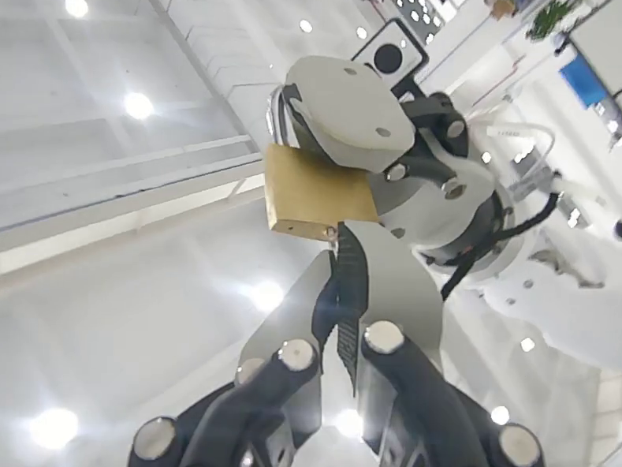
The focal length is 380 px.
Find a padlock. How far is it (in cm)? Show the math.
Location: (316, 196)
Edges: (265, 185), (377, 211)
Apparent span = √((377 - 265)² + (211 - 185)²) = 115 px
Real span ≈ 4.2 cm
Distance = focal length × real span / apparent span = 380 × 4.2 / 115 = 13.9 cm
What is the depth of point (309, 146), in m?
0.137
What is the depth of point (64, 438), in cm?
218.0
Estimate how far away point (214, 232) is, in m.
3.664
